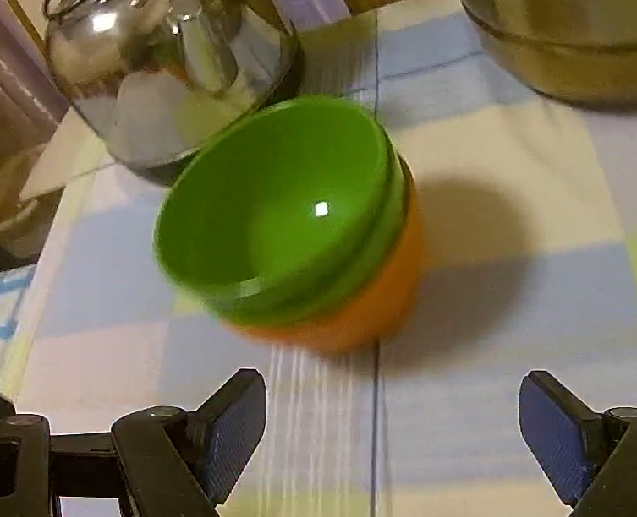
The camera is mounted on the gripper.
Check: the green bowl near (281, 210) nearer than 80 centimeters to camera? Yes.
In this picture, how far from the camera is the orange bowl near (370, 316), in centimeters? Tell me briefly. The z-distance from the camera to the orange bowl near (370, 316) is 35.4 centimeters.
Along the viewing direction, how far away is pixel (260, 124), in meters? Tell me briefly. Pixel (260, 124) sits 0.408 meters from the camera.
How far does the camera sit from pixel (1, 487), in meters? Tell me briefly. The z-distance from the camera to pixel (1, 487) is 0.081 meters.
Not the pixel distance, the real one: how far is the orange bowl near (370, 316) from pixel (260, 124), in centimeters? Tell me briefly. The direct distance between the orange bowl near (370, 316) and pixel (260, 124) works out to 14.8 centimeters.
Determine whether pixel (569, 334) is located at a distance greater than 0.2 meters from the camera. Yes.
